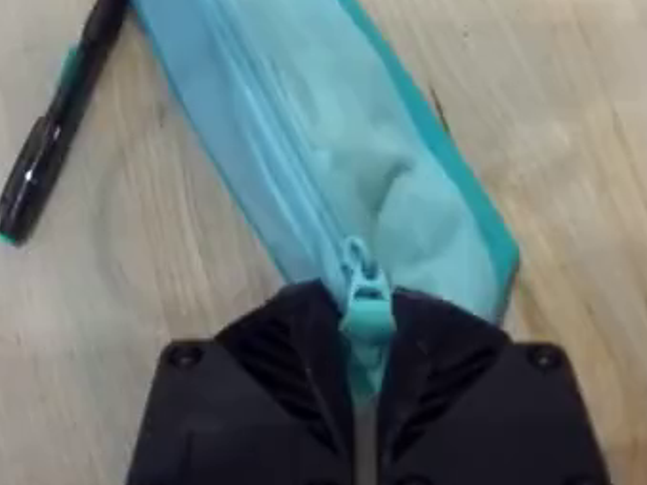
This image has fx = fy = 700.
**Question:** What's the depth to the point at (86, 312), in millimetres?
**Answer:** 298

**Question:** Work out how far the point at (552, 29) is from the camera's viewpoint. I need it in millimetres.
**Answer:** 292

**Question:** please estimate depth for the point at (226, 308)
I need it in millimetres.
**Answer:** 290

